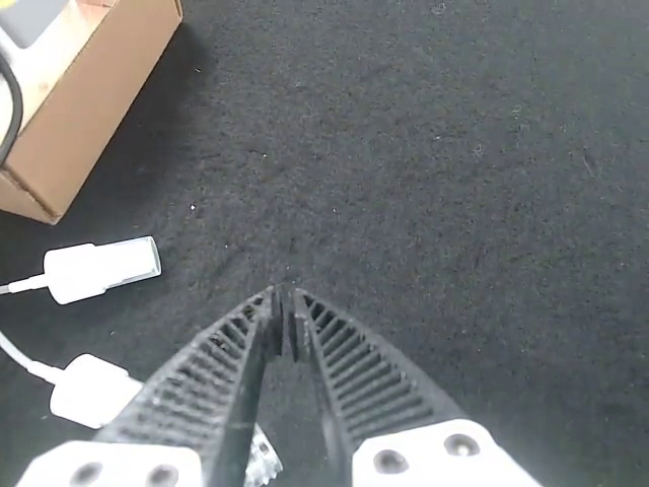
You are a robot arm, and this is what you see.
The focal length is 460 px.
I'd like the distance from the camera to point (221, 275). Around 0.236 metres
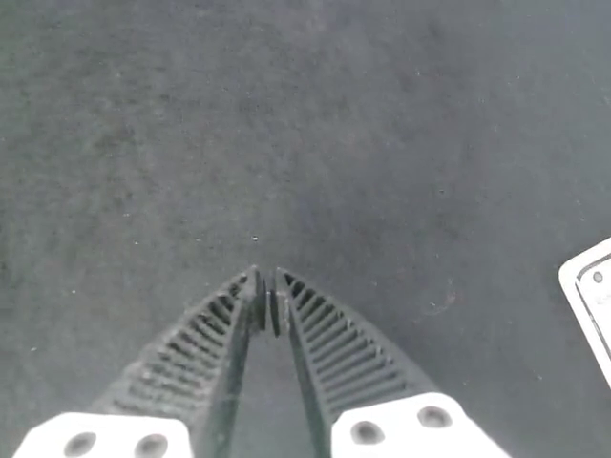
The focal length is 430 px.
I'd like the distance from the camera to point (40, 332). Around 0.155 metres
